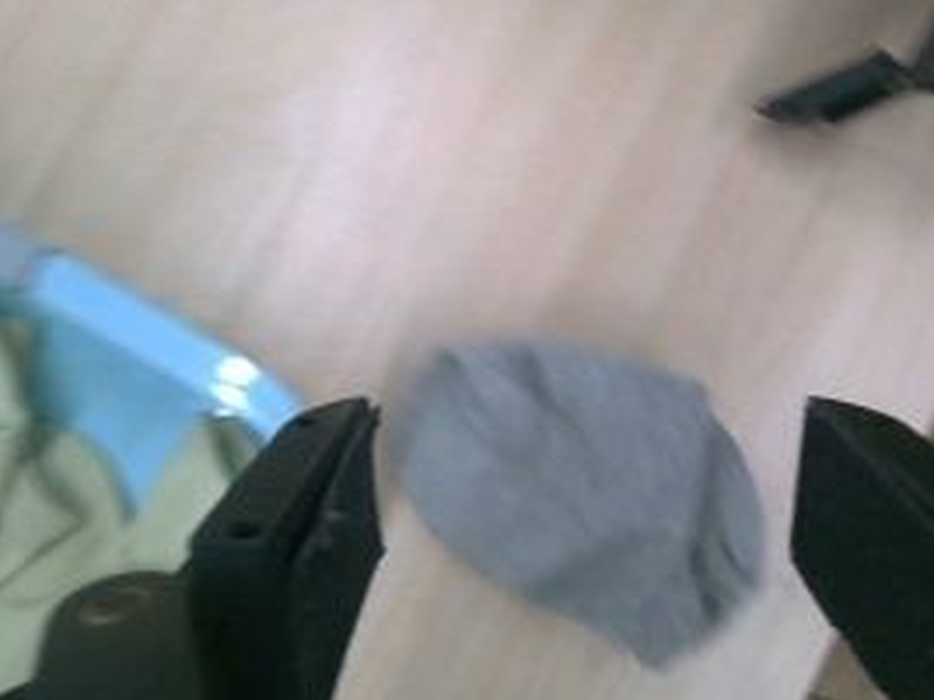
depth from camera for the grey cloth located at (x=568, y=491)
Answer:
Around 23.4cm.
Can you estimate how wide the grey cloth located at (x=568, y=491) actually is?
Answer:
Around 8.2cm.
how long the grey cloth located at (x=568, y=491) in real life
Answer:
Around 13.1cm.
